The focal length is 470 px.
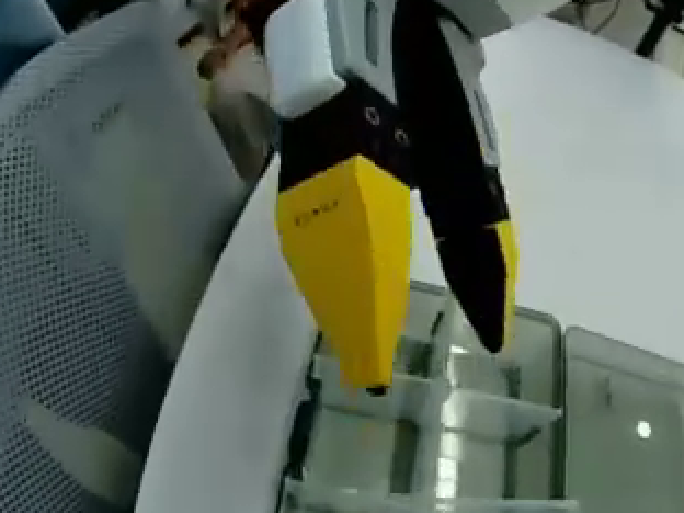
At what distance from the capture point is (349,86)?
95mm

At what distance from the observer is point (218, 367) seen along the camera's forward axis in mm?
239

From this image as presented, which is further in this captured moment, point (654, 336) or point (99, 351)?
point (654, 336)

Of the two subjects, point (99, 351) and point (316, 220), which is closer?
point (316, 220)

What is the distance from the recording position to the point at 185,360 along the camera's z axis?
9.49 inches

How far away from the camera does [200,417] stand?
0.727ft

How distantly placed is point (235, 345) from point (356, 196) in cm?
17.8

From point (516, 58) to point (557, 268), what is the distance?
0.327 m

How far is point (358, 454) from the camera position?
0.212 meters

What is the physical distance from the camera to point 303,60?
0.098 metres

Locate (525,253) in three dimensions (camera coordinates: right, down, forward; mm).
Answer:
(123, -5, 299)

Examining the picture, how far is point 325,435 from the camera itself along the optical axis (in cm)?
21.8

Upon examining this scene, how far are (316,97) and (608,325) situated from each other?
25.9 centimetres

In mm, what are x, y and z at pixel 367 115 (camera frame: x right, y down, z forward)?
(4, -30, 97)

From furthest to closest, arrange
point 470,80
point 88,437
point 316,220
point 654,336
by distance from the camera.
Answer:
point 654,336 → point 88,437 → point 470,80 → point 316,220

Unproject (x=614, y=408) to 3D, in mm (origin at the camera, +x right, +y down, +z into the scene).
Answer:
(142, 77, 202)

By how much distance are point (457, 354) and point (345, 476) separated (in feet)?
0.304

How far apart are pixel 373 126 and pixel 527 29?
1.988 feet

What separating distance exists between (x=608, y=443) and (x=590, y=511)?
0.039m

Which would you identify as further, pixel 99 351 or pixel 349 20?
pixel 99 351

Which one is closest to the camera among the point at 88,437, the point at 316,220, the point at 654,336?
the point at 316,220

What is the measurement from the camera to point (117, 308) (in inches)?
9.92

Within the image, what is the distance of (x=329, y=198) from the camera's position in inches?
3.68
